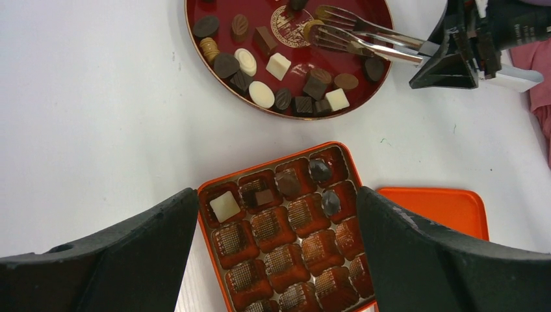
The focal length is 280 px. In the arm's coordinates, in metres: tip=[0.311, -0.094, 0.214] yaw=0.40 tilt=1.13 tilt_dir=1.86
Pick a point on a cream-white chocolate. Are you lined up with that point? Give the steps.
Cream-white chocolate: pixel (278, 65)
Spot straight below the gripper: (243, 210)
Gap right in the picture ≈ 0.041 m
Gap up in the picture ≈ 0.187 m
Picture right, in the arm's axes = (cos(yaw), sin(yaw)) = (cos(0.40), sin(0.40)) = (0.921, 0.389)
Picture up, in the arm's axes = (-sin(yaw), cos(yaw)) = (-0.389, 0.921)
Move = gap right × picture right + gap up × picture up = 0.041 × (0.921, 0.389) + 0.187 × (-0.389, 0.921) = (-0.035, 0.188) m
Target = tip + move = (0.311, -0.094) + (-0.035, 0.188) = (0.276, 0.094) m
Distance to move = √((-0.035)² + 0.188²) = 0.191 m
Lined up (within 0.02 m)? 0.191 ≥ 0.02, so no
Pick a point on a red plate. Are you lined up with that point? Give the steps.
Red plate: pixel (343, 63)
Spot straight below the gripper: (243, 210)
Gap right in the picture ≈ 0.144 m
Gap up in the picture ≈ 0.215 m
Picture right, in the arm's axes = (cos(yaw), sin(yaw)) = (cos(0.40), sin(0.40)) = (0.921, 0.389)
Picture up, in the arm's axes = (-sin(yaw), cos(yaw)) = (-0.389, 0.921)
Move = gap right × picture right + gap up × picture up = 0.144 × (0.921, 0.389) + 0.215 × (-0.389, 0.921) = (0.049, 0.254) m
Target = tip + move = (0.311, -0.094) + (0.049, 0.254) = (0.360, 0.160) m
Distance to move = √(0.049² + 0.254²) = 0.259 m
Lined up (within 0.02 m)? 0.259 ≥ 0.02, so no
